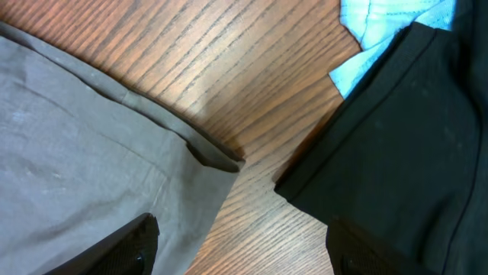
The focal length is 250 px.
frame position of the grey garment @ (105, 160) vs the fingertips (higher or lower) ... higher
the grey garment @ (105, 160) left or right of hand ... left
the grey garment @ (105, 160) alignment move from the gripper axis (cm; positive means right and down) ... [-11.5, 3.3]
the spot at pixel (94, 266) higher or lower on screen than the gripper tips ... lower
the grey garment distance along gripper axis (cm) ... 10.7
